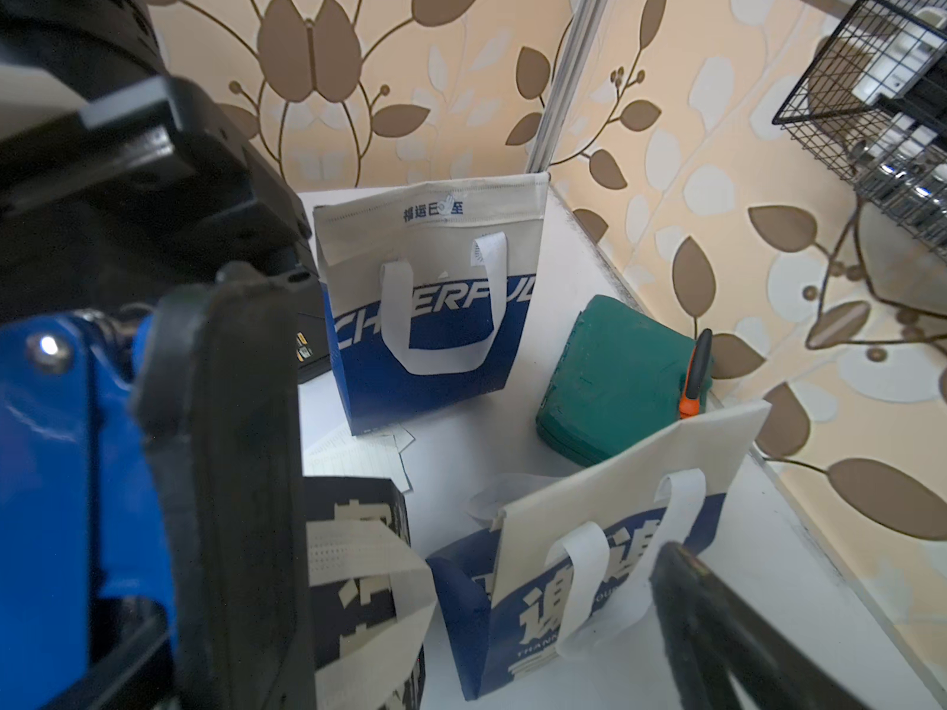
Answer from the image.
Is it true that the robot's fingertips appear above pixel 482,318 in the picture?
No.
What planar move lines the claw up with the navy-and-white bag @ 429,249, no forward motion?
0.7 inches to the left / 0.4 inches up.
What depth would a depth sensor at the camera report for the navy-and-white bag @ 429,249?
12.8 inches.
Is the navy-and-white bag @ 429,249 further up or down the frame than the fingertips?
Up.
